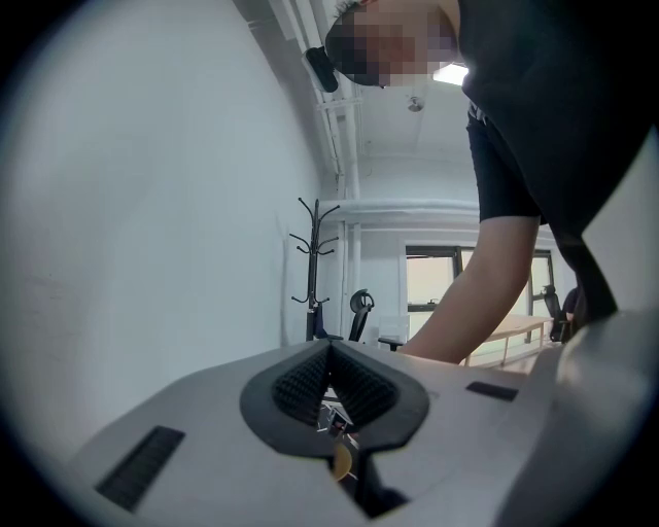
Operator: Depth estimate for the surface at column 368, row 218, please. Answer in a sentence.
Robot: The image puts the surface at column 368, row 218 at a depth of 1.83m.
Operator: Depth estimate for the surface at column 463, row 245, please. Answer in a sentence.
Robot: The image puts the surface at column 463, row 245 at a depth of 1.94m.
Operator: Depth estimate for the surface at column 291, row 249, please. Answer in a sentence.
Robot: The image puts the surface at column 291, row 249 at a depth of 1.25m.
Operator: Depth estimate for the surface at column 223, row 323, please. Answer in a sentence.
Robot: The image puts the surface at column 223, row 323 at a depth of 0.58m.
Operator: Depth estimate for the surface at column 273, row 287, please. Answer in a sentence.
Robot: The image puts the surface at column 273, row 287 at a depth of 0.99m.
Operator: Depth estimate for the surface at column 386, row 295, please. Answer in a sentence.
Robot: The image puts the surface at column 386, row 295 at a depth of 1.92m.
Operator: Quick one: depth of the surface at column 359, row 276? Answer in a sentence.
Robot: The estimated depth of the surface at column 359, row 276 from the camera is 1.85m.
